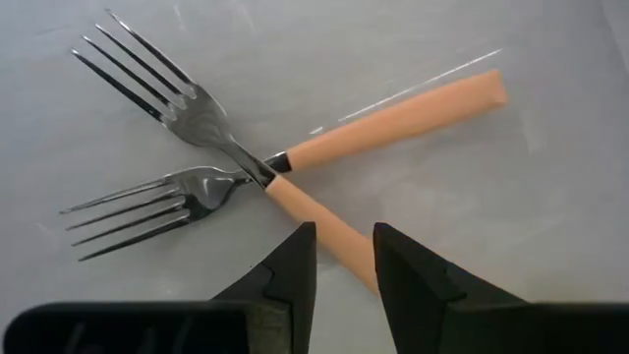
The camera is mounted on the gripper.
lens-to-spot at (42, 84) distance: 14 cm
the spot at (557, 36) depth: 17 cm
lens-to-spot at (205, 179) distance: 15 cm
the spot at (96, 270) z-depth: 14 cm
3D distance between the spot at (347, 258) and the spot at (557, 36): 16 cm
